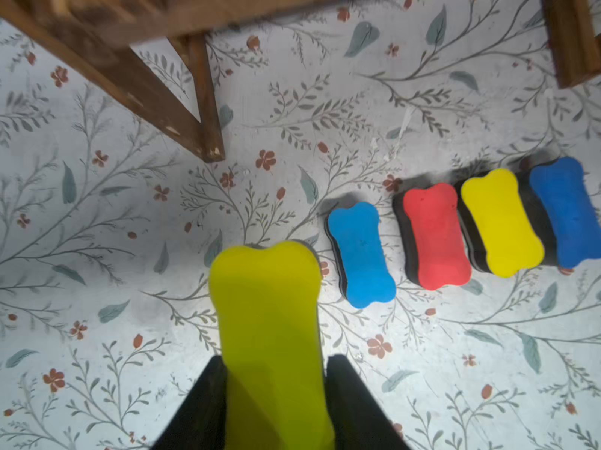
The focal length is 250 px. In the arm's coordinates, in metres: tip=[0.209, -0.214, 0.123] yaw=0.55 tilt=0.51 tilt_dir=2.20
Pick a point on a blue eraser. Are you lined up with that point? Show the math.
Blue eraser: at (369, 285)
Spot straight below the gripper: (275, 367)
Gap right in the picture ≈ 0.064 m
Gap up in the picture ≈ 0.013 m
Picture right, in the arm's axes = (cos(yaw), sin(yaw)) = (cos(0.55), sin(0.55)) = (0.853, 0.523)
Picture up, in the arm's axes = (-sin(yaw), cos(yaw)) = (-0.523, 0.853)
Move = gap right * picture right + gap up * picture up = 0.064 * (0.853, 0.523) + 0.013 * (-0.523, 0.853) = (0.048, 0.045) m
Target = tip + move = (0.209, -0.214) + (0.048, 0.045) = (0.257, -0.169) m
Length of the move = sqrt(0.048^2 + 0.045^2) = 0.066 m
Lined up (within 0.02 m)? 0.066 >= 0.02, so no
